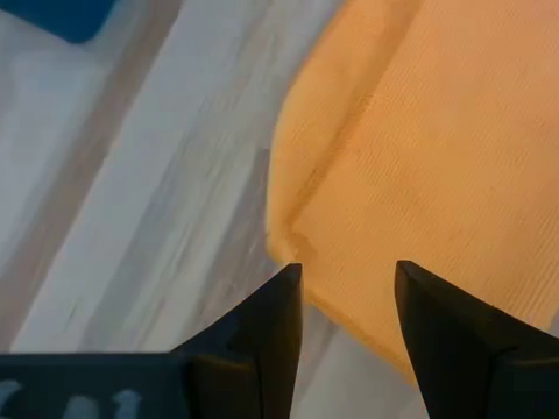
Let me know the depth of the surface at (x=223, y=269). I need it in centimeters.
Estimated at 20.7 cm.
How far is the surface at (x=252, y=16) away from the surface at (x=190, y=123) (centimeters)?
It's about 7.2 cm.
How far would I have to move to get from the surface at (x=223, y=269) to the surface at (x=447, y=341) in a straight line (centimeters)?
approx 15.1 cm
